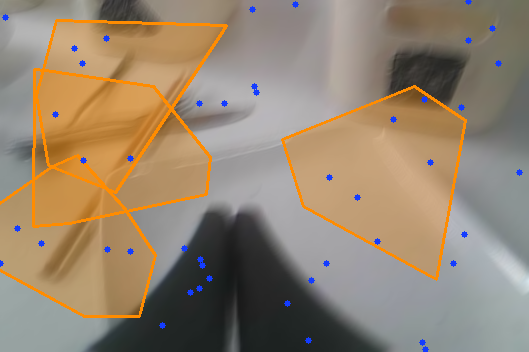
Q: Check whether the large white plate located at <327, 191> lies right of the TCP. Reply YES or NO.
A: YES
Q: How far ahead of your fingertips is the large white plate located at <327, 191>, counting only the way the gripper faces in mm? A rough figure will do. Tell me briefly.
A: Roughly 237 mm.
